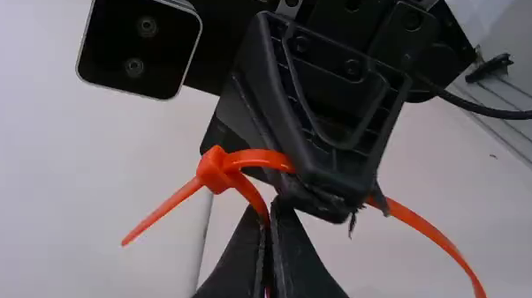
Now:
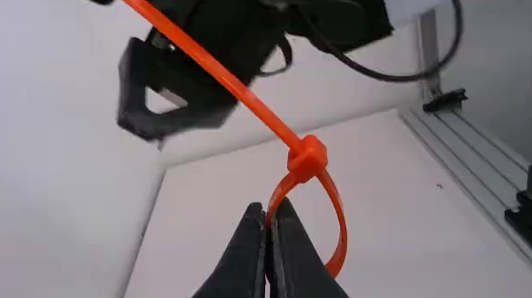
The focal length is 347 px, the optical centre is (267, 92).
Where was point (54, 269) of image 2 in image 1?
[130, 274]
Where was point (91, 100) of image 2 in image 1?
[140, 117]
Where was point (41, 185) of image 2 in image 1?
[108, 200]
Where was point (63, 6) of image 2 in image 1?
hidden
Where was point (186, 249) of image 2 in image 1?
hidden
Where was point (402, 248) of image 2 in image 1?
[461, 223]
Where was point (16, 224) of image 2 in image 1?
[92, 236]
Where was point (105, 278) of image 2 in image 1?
[176, 279]
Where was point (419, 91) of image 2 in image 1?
hidden
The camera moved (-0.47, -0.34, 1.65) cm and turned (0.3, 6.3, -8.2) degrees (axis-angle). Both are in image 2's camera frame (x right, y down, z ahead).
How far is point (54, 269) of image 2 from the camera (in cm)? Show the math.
Match in image 1: (130, 274)
Lens distortion: small
Corrected for the turn = (130, 274) rotated by (-0.3, -6.3, 8.2) degrees = (57, 261)
Disparity in y = 261 - 269 = -8 px, too small to triangulate
Depth ≈ 53.5 cm
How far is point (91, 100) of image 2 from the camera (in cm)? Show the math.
Match in image 1: (140, 117)
Lens distortion: small
Corrected for the turn = (140, 117) rotated by (-0.3, -6.3, 8.2) degrees = (92, 98)
Disparity in y = 98 - 100 = -2 px, too small to triangulate
Depth ≈ 76.5 cm
